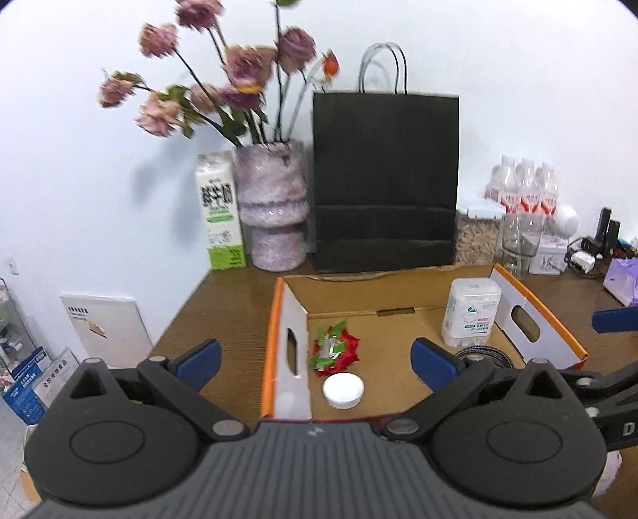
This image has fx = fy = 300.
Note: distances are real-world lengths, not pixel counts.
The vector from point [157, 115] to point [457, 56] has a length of 579 mm.
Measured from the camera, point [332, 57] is 327 mm away.
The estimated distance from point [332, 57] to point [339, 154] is 180 mm.
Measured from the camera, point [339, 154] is 482 mm away.
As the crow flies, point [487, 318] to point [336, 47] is 551 mm.
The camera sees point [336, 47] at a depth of 475 mm.
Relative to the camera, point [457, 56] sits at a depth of 454 mm.
